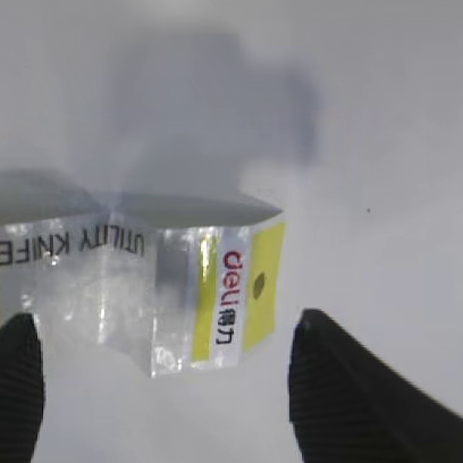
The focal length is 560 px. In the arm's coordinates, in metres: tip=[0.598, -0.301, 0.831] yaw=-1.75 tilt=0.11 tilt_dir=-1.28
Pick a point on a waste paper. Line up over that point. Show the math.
Waste paper: at (76, 285)
Going straight down, the gripper lands at: (154, 284)
Error right in the picture ~ -0.020 m
Error up in the picture ~ -0.006 m
Picture right, in the arm's axes = (cos(yaw), sin(yaw)) = (cos(-1.75), sin(-1.75)) = (-0.178, -0.984)
Picture up, in the arm's axes = (-sin(yaw), cos(yaw)) = (0.984, -0.178)
Move = error right * picture right + error up * picture up = -0.020 * (-0.178, -0.984) + (-0.006) * (0.984, -0.178) = (-0.002, 0.021) m
Target = tip + move = (0.598, -0.301) + (-0.002, 0.021) = (0.596, -0.280) m
Length of the move = sqrt((-0.002)**2 + 0.021**2) = 0.021 m
Lined up already (within 0.02 m)? 0.021 >= 0.02, so no
